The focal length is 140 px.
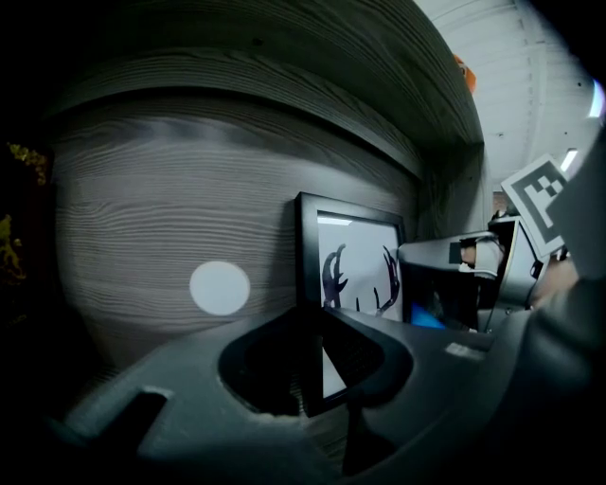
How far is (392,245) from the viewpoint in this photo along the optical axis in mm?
148

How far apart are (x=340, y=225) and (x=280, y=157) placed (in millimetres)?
81

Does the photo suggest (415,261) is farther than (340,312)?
Yes

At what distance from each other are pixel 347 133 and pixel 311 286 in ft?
0.539

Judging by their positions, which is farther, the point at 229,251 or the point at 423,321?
the point at 423,321

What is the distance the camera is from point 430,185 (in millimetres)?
201

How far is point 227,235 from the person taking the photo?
105 millimetres

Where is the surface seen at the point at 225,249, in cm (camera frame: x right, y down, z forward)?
(-6.5, 0.7, 10.5)

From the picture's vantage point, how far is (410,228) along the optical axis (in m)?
0.221

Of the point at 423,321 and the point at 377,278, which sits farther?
the point at 423,321

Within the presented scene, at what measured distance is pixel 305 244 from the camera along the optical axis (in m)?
0.112

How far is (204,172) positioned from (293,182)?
0.074 m

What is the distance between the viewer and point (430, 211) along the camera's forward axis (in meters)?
0.204

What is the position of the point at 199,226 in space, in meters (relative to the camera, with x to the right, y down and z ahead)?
(-0.083, -0.011, 0.094)

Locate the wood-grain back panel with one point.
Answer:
(170, 209)

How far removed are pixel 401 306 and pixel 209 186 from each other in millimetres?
231

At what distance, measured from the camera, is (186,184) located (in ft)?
0.280

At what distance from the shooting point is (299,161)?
123 millimetres
